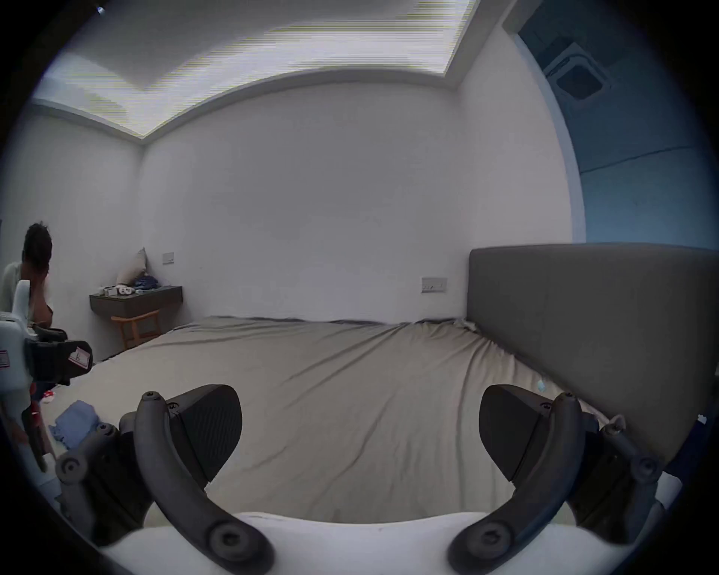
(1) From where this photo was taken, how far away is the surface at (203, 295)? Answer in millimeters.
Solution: ~1420 mm
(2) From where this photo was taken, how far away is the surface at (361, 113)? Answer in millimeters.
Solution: ~1212 mm
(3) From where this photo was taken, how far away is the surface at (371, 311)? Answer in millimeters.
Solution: ~1417 mm
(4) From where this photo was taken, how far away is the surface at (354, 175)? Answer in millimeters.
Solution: ~1290 mm
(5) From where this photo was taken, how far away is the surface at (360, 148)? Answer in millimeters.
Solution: ~1258 mm
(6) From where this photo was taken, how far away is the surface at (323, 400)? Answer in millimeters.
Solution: ~595 mm
